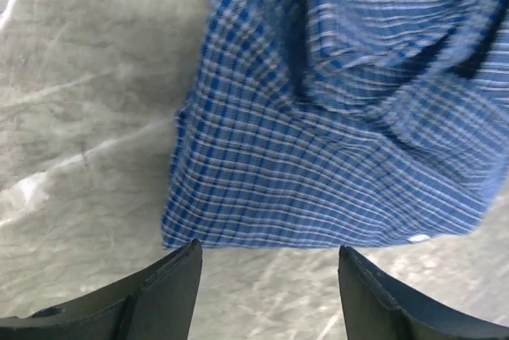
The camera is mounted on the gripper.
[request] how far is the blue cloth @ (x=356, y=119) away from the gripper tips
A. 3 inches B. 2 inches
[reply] A.
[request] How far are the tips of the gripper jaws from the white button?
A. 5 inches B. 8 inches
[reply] A.
